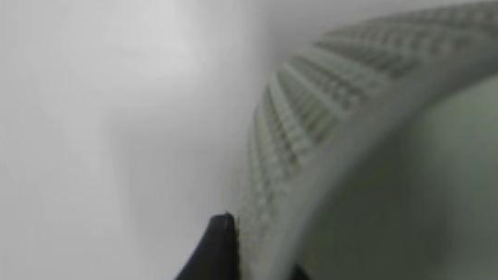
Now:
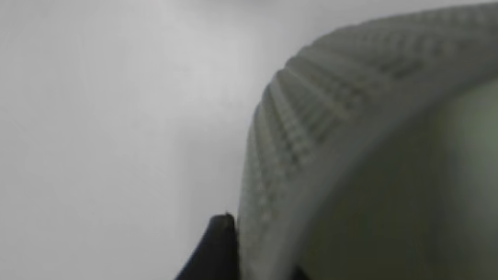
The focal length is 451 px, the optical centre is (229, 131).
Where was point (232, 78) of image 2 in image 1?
[139, 40]
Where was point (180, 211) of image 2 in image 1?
[94, 203]
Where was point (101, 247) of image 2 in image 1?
[2, 251]
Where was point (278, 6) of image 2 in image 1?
out of view
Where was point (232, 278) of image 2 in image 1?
on the gripper
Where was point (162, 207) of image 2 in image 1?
[71, 199]
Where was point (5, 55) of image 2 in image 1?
out of view
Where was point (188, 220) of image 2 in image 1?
[105, 212]
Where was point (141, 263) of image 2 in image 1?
[53, 264]
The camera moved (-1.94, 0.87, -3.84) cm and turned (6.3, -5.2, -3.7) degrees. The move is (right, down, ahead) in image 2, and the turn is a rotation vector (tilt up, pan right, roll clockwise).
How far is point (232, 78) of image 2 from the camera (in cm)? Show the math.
Match in image 1: (139, 40)
Lens distortion: small
Without the rotation = (139, 40) rotated by (-6.3, 5.2, 3.7) degrees = (186, 87)
Disparity in x = 186 − 232 = -46 px
Pixels from centre = 186 − 229 = -43 px
Depth = (focal length × move right − pixels from centre × move ahead) ÷ disparity = (451 × (-1.94) − (-43) × (-3.84)) ÷ (-46) = (-874.94 − 165.12) ÷ (-46) = -1040.06 ÷ (-46) = 22.6 cm
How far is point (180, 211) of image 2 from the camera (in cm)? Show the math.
Match in image 1: (94, 203)
Lens distortion: small
Without the rotation = (94, 203) rotated by (-6.3, 5.2, 3.7) degrees = (129, 245)
Disparity in x = 129 − 180 = -51 px
Pixels from centre = 129 − 229 = -100 px
Depth = (focal length × move right − pixels from centre × move ahead) ÷ disparity = (451 × (-1.94) − (-100) × (-3.84)) ÷ (-51) = (-874.94 − 384) ÷ (-51) = -1258.94 ÷ (-51) = 24.7 cm
